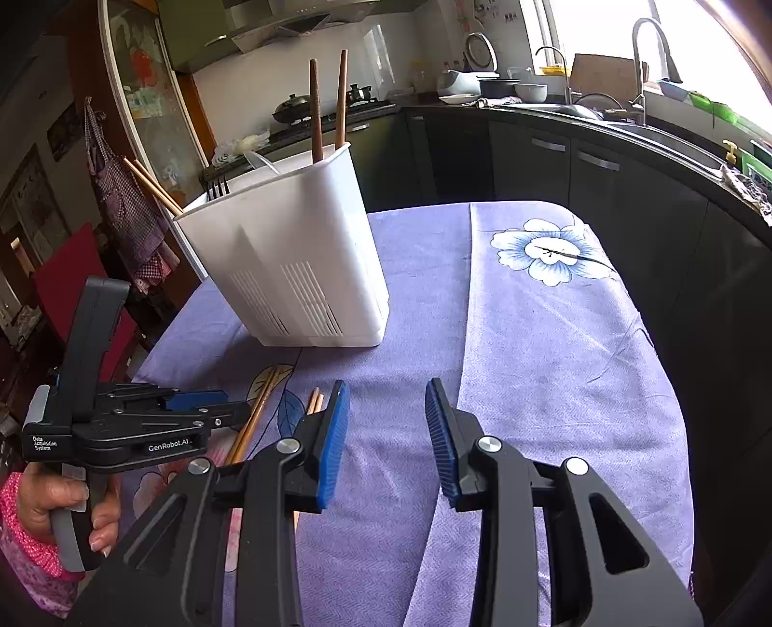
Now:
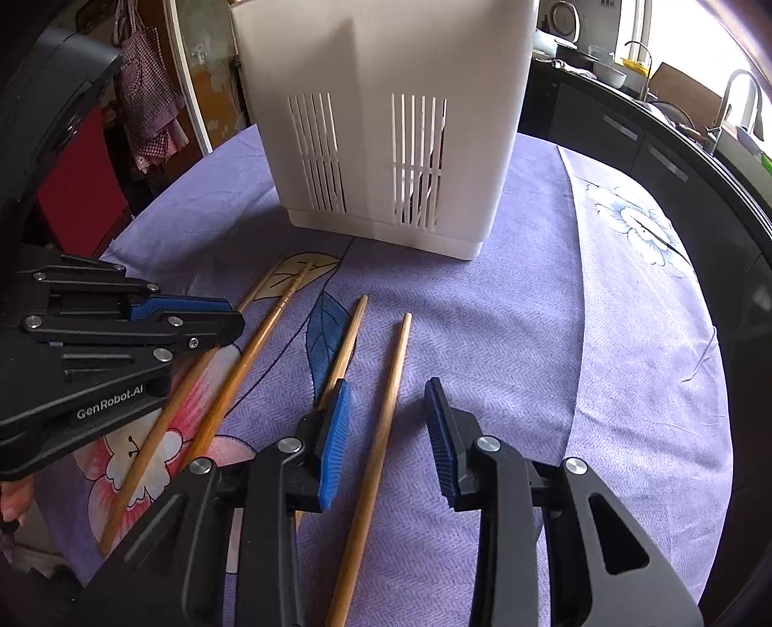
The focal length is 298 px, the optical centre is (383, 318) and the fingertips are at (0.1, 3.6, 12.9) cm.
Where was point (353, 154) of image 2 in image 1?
[277, 302]
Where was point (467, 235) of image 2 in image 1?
[364, 332]
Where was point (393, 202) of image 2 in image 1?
[312, 324]
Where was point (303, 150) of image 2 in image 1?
[250, 303]
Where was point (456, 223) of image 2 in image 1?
[353, 327]
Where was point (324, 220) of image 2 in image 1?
[281, 340]
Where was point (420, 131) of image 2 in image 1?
[309, 281]
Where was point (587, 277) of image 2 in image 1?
[473, 328]
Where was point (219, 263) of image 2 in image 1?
[221, 381]
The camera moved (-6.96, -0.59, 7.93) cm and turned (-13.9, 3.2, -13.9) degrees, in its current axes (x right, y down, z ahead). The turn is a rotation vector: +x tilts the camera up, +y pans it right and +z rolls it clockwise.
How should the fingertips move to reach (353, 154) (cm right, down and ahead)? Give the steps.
Match in image 1: (277, 302)
Lens distortion: large, but it mostly cancels out here
Without the rotation = (277, 302) rotated by (13.9, -3.2, 13.9) degrees = (268, 197)
Shift in x = 268 − 353 = -85 px
Pixels from centre = 268 − 383 = -115 px
Depth = (focal length × move right − pixels from centre × move ahead) ÷ shift = (298 × (-6.96) − (-115) × 7.93) ÷ (-85) = (-2074.08 − (-911.95)) ÷ (-85) = -1162.13 ÷ (-85) = 13.7 cm
Right of the camera ≈ -1.5 cm
Down from the camera ≈ -8.5 cm
Offset = (right, down, depth) − fingertips = (-1.5, -8.5, 13.7) − (0.1, 3.6, 12.9) = (-1.6, -12.1, 0.8) cm
Would closing now pinch that exact spot? no
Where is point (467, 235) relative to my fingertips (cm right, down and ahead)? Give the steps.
Match in image 1: (364, 332)
Lens distortion: small
Without the rotation = (364, 332) rotated by (13.9, -3.2, 13.9) degrees = (353, 252)
Shift in x = 353 − 467 = -114 px
Pixels from centre = 353 − 383 = -30 px
Depth = (focal length × move right − pixels from centre × move ahead) ÷ shift = (298 × (-6.96) − (-30) × 7.93) ÷ (-114) = (-2074.08 − (-237.9)) ÷ (-114) = -1836.18 ÷ (-114) = 16.1 cm
Right of the camera ≈ 4.8 cm
Down from the camera ≈ -4.7 cm
Offset = (right, down, depth) − fingertips = (4.8, -4.7, 16.1) − (0.1, 3.6, 12.9) = (4.7, -8.3, 3.2) cm
Would closing now pinch that exact spot? no
